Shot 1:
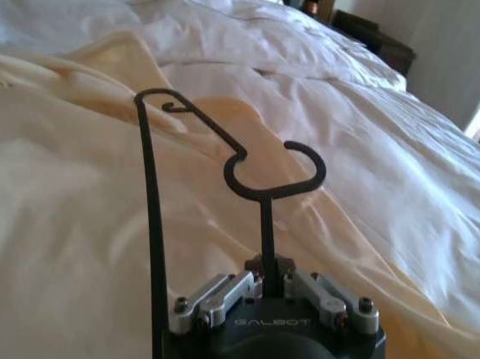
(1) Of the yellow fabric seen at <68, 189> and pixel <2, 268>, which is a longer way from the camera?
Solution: the yellow fabric seen at <68, 189>
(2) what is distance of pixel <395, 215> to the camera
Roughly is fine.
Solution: 42 cm
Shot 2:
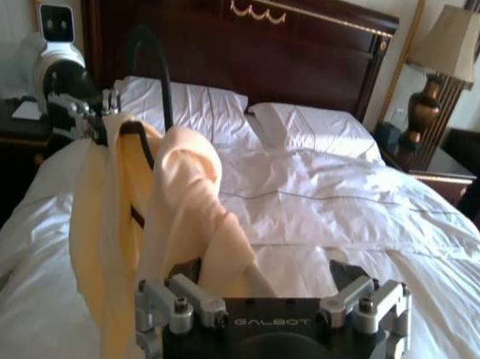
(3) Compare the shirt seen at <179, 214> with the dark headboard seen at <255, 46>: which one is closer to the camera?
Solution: the shirt
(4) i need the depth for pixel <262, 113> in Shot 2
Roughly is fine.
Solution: 172 cm
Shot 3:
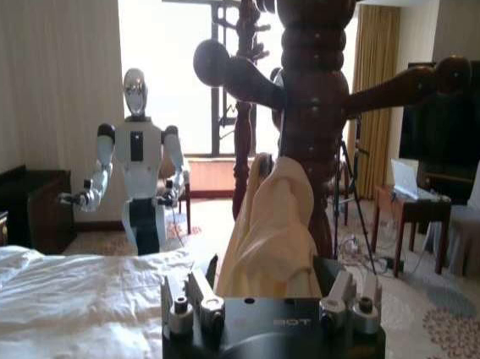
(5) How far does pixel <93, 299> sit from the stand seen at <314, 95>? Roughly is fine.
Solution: 138 cm
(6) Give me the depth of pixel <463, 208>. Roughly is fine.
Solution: 298 cm
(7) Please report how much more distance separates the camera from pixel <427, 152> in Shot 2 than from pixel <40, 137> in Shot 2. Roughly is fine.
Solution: 81 cm
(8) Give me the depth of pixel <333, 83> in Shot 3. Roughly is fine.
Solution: 29 cm
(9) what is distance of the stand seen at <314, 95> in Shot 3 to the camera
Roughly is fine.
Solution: 29 cm
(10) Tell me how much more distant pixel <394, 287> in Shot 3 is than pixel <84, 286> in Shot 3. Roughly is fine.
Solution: 120 cm
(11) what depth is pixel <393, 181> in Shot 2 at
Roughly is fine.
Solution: 138 cm
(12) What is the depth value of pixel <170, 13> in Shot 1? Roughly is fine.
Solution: 61 cm
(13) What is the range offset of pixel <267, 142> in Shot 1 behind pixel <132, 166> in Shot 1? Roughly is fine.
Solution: 8 cm
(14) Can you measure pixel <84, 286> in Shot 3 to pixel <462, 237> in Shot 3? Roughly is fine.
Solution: 331 cm
